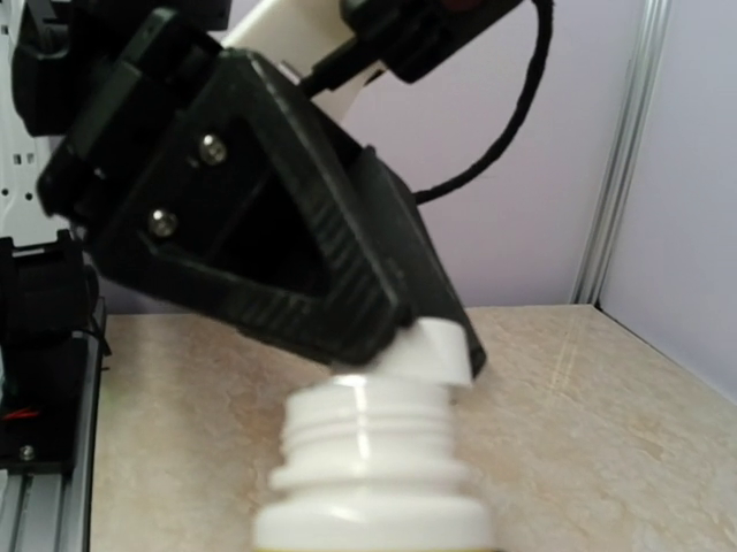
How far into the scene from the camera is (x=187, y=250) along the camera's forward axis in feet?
0.456

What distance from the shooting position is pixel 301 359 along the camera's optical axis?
621 mm

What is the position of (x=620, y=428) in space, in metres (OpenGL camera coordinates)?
(0.269, -0.159, -0.573)

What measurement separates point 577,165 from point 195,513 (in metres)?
0.729

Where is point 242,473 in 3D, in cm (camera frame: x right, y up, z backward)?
(-9.4, -15.5, -44.3)

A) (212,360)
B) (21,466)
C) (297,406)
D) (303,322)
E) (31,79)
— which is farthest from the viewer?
(212,360)

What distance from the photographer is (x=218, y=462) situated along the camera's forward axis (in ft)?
1.476

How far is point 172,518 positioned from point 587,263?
76.8cm

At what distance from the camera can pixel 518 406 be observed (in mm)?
592

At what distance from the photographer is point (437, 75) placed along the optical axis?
28.46 inches

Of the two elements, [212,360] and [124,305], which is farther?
[124,305]

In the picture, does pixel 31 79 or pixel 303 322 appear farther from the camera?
pixel 31 79

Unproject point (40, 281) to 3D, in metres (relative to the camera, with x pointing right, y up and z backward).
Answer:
(-0.240, -0.003, -0.405)

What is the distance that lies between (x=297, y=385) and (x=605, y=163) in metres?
0.609

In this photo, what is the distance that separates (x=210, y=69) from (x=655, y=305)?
83.6 centimetres

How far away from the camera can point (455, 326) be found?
114 millimetres

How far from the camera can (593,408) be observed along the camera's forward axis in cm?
60.3

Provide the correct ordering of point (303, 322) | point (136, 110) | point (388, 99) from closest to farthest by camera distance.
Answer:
point (303, 322) < point (136, 110) < point (388, 99)

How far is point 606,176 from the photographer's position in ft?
2.888

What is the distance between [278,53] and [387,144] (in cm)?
58.3

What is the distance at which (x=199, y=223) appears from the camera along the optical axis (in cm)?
13.8

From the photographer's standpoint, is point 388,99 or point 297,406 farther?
point 388,99

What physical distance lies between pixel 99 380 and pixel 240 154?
46.7cm
